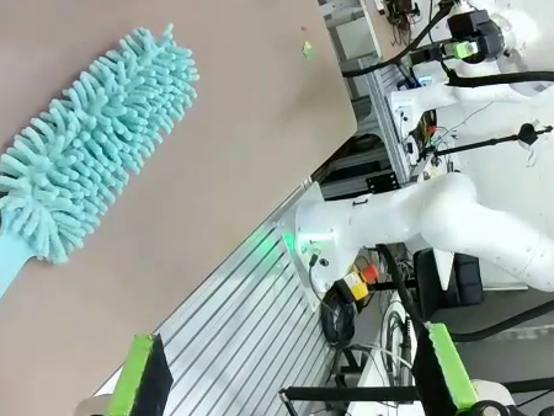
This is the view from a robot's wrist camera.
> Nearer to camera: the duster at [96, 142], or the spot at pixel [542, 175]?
duster at [96, 142]
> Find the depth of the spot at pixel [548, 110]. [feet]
9.6
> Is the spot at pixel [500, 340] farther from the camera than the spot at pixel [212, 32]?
Yes
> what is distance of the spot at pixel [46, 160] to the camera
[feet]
1.1
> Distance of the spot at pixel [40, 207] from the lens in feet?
1.1
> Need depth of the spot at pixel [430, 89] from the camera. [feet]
6.1
